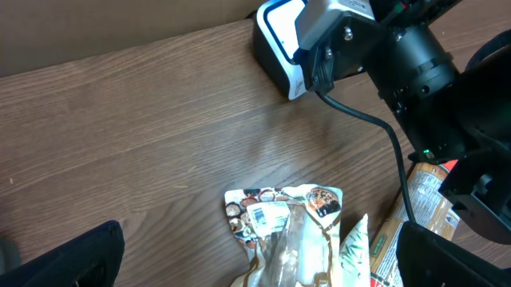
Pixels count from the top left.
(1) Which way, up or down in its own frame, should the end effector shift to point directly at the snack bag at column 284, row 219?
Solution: Down.
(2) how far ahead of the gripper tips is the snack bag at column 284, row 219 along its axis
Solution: 171 millimeters.
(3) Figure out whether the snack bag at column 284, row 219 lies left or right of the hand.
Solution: Right.
